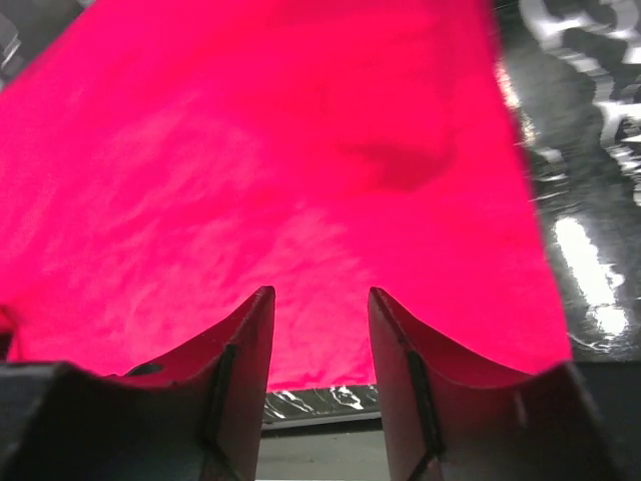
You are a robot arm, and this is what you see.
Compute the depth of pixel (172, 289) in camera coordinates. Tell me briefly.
Maybe 30.9 cm.

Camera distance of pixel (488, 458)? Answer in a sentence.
The depth is 5.1 cm.

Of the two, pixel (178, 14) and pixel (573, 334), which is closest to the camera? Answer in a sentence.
Pixel (178, 14) is closer to the camera.

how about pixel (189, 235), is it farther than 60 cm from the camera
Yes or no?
No.

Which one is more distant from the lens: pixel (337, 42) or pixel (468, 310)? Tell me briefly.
Pixel (468, 310), by depth.

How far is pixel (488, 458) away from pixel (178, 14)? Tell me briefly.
Best guess: 18.6 cm.

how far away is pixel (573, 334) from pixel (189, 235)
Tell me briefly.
~25.3 cm

